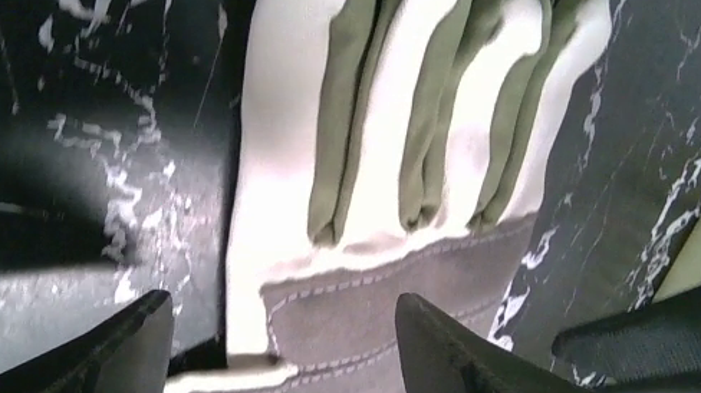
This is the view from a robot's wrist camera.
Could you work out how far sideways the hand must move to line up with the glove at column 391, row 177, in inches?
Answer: 1.2 right
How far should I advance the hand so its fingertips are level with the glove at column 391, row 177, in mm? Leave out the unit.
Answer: 37
